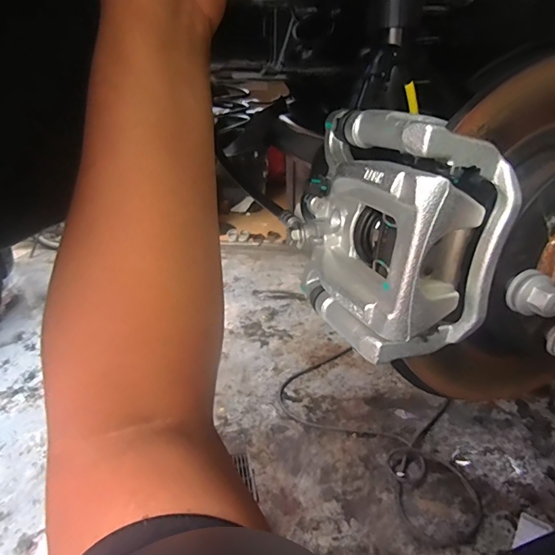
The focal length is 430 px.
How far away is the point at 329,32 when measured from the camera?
59.1 centimetres

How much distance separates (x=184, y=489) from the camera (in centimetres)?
20.2

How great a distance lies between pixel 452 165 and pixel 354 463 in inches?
77.43

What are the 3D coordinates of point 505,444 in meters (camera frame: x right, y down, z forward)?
(1.076, 0.786, 2.038)

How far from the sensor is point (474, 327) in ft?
0.92

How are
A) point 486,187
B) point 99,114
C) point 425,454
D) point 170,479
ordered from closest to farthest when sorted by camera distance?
point 170,479 → point 99,114 → point 486,187 → point 425,454

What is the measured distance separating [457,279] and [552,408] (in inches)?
97.50

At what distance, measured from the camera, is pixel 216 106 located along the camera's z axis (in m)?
1.49

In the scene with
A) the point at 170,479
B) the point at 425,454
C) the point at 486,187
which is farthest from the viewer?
the point at 425,454

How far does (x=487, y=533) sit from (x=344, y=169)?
1864 millimetres

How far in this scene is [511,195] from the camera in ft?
0.82

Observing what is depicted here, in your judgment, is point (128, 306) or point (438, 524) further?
point (438, 524)

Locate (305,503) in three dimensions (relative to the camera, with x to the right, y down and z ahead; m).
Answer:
(0.116, 0.936, 1.789)

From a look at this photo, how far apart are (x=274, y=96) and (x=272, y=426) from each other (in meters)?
1.51

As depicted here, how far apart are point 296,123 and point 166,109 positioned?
109.3 centimetres

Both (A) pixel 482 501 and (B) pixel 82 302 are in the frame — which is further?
(A) pixel 482 501

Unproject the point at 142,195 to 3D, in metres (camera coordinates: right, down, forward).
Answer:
(-0.073, -0.044, 0.233)

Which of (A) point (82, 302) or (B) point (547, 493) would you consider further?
(B) point (547, 493)

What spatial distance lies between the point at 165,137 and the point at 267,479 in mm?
1936

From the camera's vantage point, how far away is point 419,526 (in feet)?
5.41

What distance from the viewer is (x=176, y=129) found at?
241 mm

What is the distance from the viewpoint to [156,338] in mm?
237

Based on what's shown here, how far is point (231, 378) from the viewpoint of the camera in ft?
7.96
